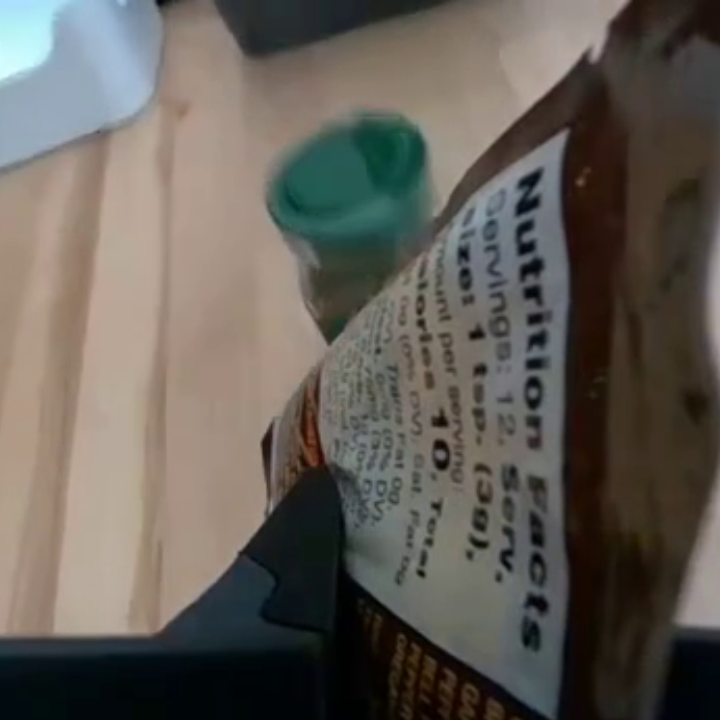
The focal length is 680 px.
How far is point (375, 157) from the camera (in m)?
0.173
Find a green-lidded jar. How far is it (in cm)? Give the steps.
Position in the image: (352, 188)
Endpoints: (293, 247), (432, 192)
Apparent span = √((432 − 293)² + (247 − 192)²) = 149 px
Real span ≈ 3.7 cm
Depth = focal length × real span / apparent span = 680 × 3.7 / 149 = 16.9 cm
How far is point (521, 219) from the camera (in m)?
0.062
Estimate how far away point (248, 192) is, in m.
0.357
